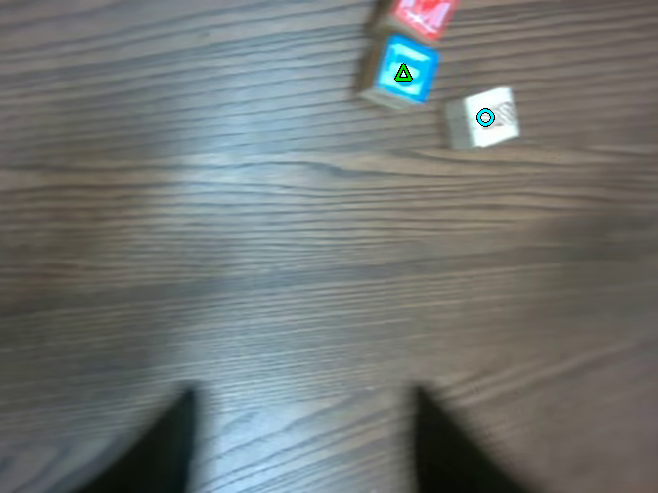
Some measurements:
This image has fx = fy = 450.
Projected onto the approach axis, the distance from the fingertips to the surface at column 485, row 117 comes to 20.3 cm.
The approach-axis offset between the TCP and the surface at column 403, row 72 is 19.4 cm.
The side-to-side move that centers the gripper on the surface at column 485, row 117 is 11.3 cm right.
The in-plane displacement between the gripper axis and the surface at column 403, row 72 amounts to 5.9 cm right and 5.2 cm up.
